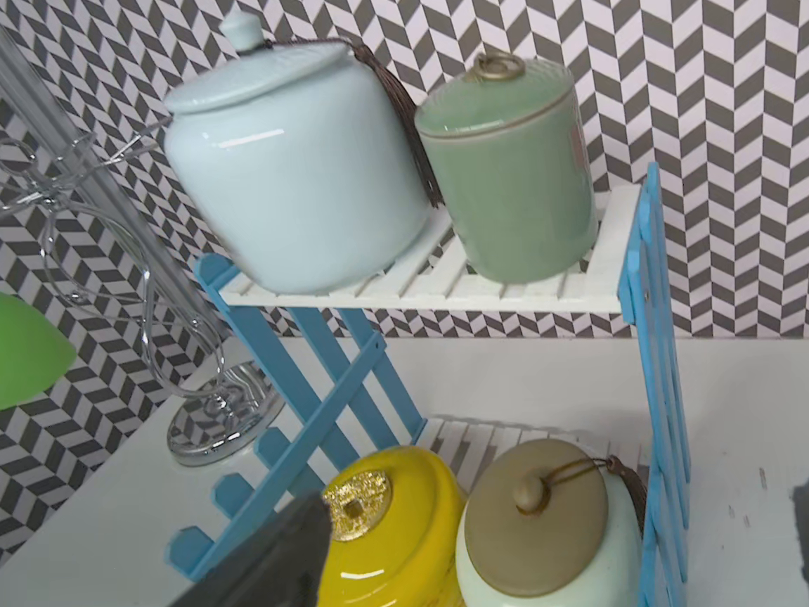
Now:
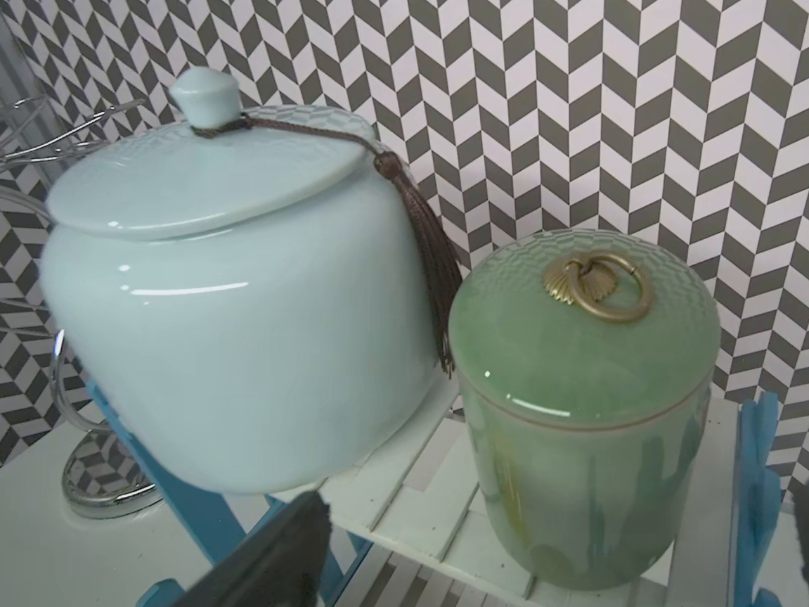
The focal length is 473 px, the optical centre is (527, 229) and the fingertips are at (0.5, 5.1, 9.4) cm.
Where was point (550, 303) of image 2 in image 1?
[468, 85]
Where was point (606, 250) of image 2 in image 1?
[499, 55]
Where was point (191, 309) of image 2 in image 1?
[253, 147]
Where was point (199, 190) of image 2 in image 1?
[244, 78]
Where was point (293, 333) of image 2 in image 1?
[319, 162]
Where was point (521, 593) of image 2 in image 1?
[496, 294]
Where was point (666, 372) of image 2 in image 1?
[536, 96]
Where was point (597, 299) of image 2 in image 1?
[496, 77]
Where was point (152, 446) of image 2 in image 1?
[247, 265]
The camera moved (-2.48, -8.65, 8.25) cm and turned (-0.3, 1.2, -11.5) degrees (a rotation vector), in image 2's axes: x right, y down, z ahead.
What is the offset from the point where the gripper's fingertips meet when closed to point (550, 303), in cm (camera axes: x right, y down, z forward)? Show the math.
In image 1: (468, 85)
Lens distortion: small, but non-square pixels can throw off triangulation
Depth: about 13.4 cm
Right of the camera: about 0.6 cm
Down from the camera: about 1.9 cm
From the fingertips = (right, down, depth) - fingertips = (0.6, 1.9, 13.4) - (0.5, 5.1, 9.4) = (0.1, -3.2, 4.0) cm
Between the fingers? no
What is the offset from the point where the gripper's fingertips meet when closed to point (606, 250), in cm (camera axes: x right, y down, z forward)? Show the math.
In image 1: (499, 55)
Lens distortion: small, but non-square pixels can throw off triangulation
Depth: about 14.4 cm
Right of the camera = (x - centre x) * depth / focal length = (606 - 527) * 14.4 / 473 = 2.4 cm
Down from the camera = (y - centre y) * depth / focal length = (250 - 229) * 14.4 / 473 = 0.6 cm
From the fingertips = (right, down, depth) - fingertips = (2.4, 0.6, 14.4) - (0.5, 5.1, 9.4) = (1.9, -4.5, 5.0) cm
Between the fingers? no
